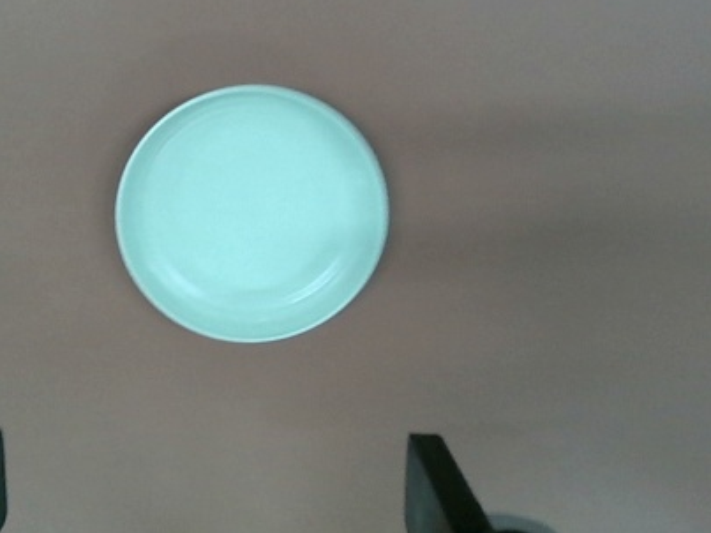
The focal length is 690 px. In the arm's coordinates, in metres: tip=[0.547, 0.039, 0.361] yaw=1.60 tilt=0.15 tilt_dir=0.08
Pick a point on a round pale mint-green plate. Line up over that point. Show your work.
Round pale mint-green plate: at (249, 205)
Spot straight below the gripper: (232, 155)
Offset right in the image ~ 0.012 m
Offset up in the image ~ -0.039 m
Image right, in the arm's axes = (cos(yaw), sin(yaw)) = (cos(1.60), sin(1.60)) = (-0.029, 1.000)
Image up, in the arm's axes = (-sin(yaw), cos(yaw)) = (-1.000, -0.029)
Move = offset right * image right + offset up * image up = 0.012 * (-0.029, 1.000) + (-0.039) * (-1.000, -0.029) = (0.039, 0.013) m
Goal = tip + move = (0.547, 0.039) + (0.039, 0.013) = (0.586, 0.052) m
Length of the move = sqrt(0.039**2 + 0.013**2) = 0.041 m
Lined up before moving (within 0.02 m)? 0.041 >= 0.02, so no
